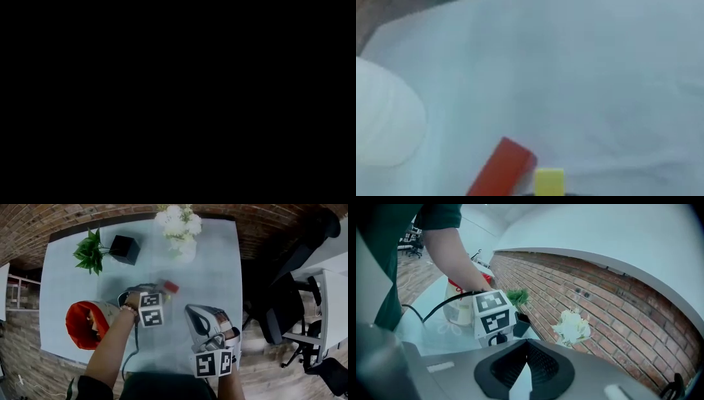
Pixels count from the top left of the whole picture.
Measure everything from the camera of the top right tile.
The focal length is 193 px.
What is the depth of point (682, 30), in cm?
22.9
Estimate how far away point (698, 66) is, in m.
0.200
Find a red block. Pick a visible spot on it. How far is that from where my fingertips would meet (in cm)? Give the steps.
Where the fingertips would meet: pixel (552, 190), depth ~ 11.0 cm
Red block: pixel (502, 169), depth ~ 15.5 cm
Ahead = object depth - fingertip depth = 15.5 - 11.0 = 4.5 cm
Right of the fingertips ~ -3.9 cm
Down from the fingertips ~ 0.3 cm
Total distance = sqrt(ahead**2 + right**2 + down**2) = sqrt(4.5**2 + (-3.9)**2 + 0.3**2) = 6.0 cm
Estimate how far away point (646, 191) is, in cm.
15.2
